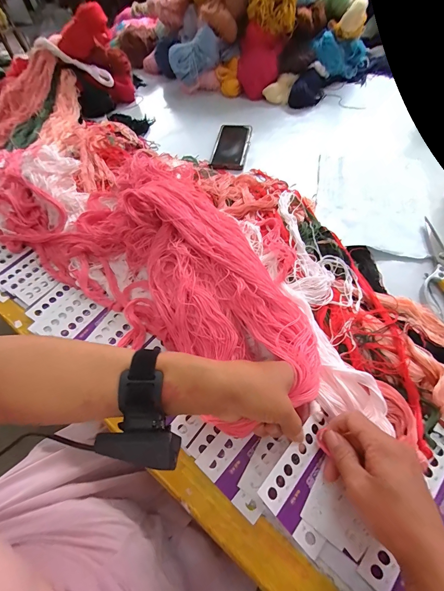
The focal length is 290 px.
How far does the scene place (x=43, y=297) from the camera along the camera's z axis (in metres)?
0.47

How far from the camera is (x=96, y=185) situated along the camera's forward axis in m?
0.55

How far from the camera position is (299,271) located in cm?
41.0

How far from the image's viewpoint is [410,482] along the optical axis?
8.78 inches

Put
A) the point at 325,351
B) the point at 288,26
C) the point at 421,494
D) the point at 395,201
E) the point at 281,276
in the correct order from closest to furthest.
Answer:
1. the point at 421,494
2. the point at 325,351
3. the point at 281,276
4. the point at 395,201
5. the point at 288,26

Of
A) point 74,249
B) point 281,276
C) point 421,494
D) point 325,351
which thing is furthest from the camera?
point 74,249

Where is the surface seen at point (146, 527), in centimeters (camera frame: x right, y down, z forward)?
(-8.7, 27.0, 33.2)

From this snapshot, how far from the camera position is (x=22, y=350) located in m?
0.25

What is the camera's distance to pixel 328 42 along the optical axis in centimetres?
77.9

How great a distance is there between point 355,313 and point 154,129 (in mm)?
681

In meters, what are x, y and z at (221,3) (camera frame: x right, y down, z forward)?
(0.003, -0.703, 0.745)

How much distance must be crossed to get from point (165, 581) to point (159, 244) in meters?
0.39

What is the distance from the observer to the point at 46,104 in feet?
2.55

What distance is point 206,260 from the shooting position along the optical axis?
15.26 inches

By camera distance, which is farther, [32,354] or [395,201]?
[395,201]

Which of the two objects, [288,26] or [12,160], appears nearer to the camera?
[12,160]

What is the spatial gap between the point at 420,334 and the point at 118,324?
41.4 centimetres

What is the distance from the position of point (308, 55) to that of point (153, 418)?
93.8 cm

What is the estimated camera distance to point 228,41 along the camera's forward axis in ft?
2.55

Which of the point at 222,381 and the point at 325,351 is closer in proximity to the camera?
the point at 222,381

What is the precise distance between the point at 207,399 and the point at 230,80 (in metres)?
0.88

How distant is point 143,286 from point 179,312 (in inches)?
4.31

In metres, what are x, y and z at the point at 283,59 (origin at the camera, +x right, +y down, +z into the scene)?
(0.159, -0.597, 0.768)
